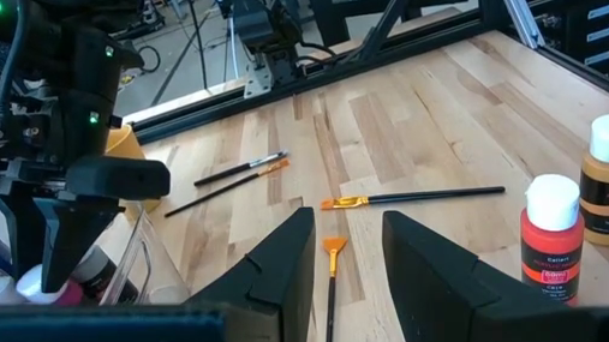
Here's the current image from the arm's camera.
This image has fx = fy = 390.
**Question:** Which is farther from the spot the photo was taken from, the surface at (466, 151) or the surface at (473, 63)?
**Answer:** surface at (473, 63)

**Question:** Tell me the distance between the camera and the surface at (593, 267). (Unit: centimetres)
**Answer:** 29

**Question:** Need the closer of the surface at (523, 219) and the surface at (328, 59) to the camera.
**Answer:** surface at (523, 219)

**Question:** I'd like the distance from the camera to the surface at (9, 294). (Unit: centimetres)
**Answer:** 31

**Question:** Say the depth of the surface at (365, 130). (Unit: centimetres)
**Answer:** 54

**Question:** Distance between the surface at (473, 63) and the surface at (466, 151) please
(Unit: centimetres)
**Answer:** 23

